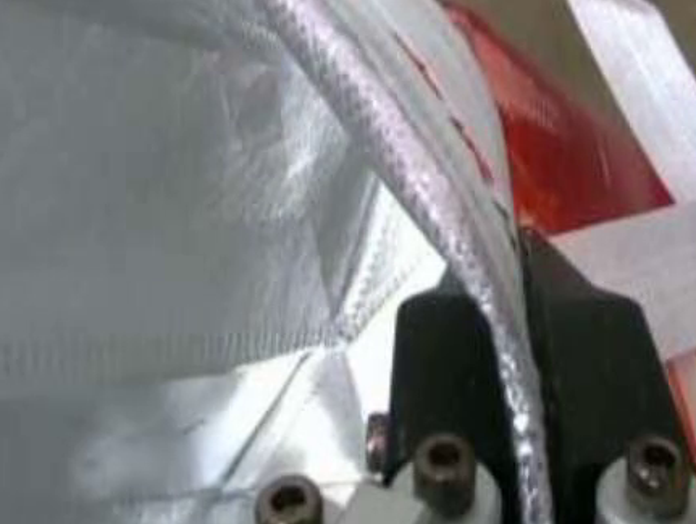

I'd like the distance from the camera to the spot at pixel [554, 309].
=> 11.6 centimetres
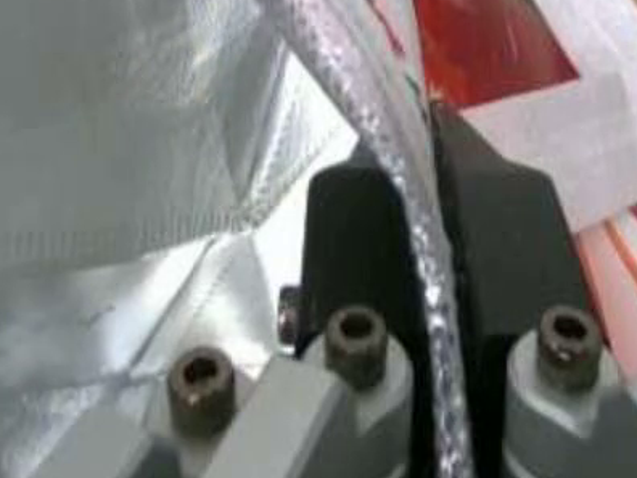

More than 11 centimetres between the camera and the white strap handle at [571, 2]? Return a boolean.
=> true
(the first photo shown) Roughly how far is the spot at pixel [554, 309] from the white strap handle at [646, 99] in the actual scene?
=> 11.3 centimetres
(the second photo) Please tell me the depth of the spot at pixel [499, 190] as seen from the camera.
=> 11.8 centimetres
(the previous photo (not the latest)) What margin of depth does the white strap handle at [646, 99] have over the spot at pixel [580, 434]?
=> 11.1 centimetres
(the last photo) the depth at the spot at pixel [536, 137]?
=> 17.6 centimetres
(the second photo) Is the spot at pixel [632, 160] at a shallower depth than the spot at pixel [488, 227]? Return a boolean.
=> false
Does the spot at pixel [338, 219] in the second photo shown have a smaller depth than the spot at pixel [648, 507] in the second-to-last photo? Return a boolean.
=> false
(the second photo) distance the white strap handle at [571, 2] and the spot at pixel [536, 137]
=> 4.5 centimetres
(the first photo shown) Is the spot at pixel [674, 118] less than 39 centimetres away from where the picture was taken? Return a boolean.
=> true
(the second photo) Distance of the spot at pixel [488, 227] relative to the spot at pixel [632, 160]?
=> 9.2 centimetres
